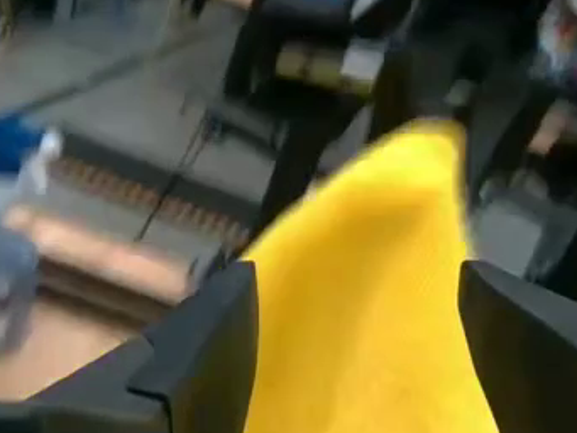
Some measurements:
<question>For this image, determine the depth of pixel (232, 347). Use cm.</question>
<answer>9 cm or so.</answer>
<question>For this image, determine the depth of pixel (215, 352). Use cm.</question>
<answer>8 cm or so.</answer>
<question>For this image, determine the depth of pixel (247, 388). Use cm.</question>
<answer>10 cm or so.</answer>
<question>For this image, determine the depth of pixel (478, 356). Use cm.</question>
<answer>10 cm or so.</answer>
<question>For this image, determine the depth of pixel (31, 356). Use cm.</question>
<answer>68 cm or so.</answer>
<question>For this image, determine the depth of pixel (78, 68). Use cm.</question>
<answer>382 cm or so.</answer>
